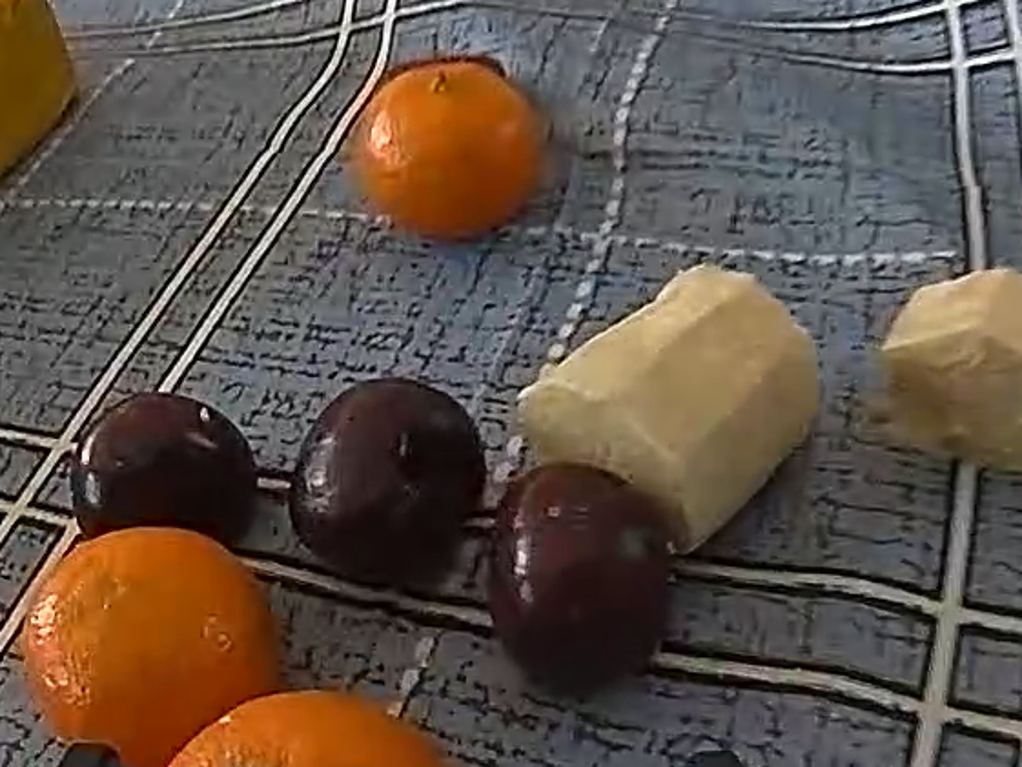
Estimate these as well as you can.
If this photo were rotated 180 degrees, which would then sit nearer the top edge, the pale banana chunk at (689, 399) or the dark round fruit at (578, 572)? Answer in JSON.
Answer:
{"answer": "the dark round fruit"}
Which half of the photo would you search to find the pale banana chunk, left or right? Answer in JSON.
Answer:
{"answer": "right"}
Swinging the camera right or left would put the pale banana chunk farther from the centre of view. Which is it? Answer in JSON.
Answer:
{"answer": "left"}
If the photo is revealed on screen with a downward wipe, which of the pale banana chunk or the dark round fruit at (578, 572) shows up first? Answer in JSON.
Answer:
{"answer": "the pale banana chunk"}
